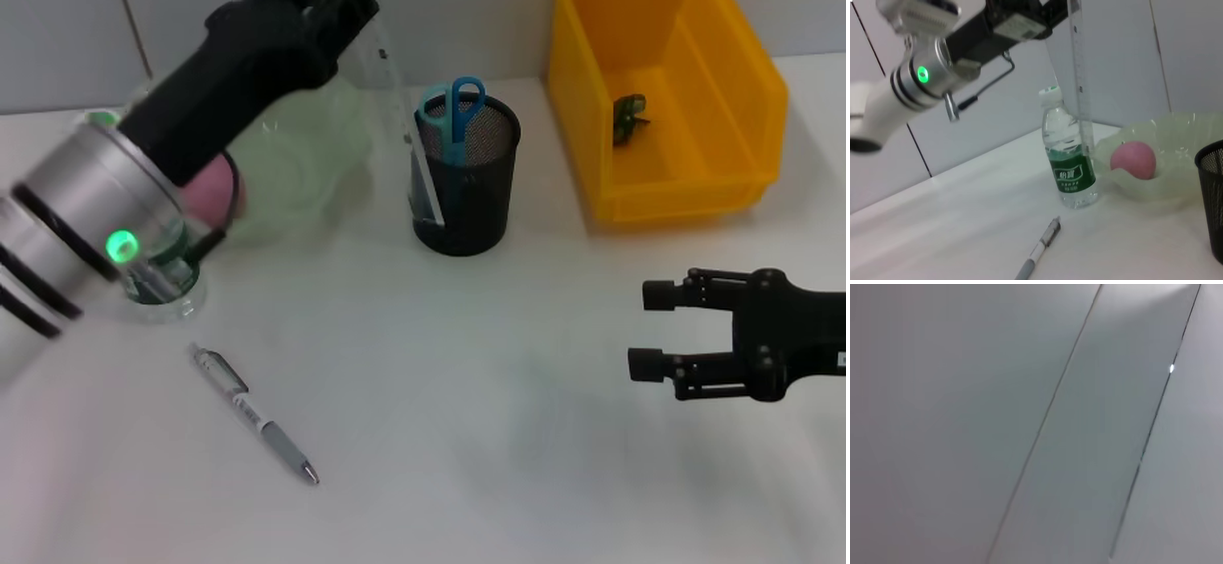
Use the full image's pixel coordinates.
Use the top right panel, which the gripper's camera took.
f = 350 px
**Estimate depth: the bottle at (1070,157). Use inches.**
20 in

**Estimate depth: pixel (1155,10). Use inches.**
23 in

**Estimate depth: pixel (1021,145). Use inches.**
35 in

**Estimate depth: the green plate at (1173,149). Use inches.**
23 in

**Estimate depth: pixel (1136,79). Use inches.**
27 in

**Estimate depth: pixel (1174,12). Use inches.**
21 in

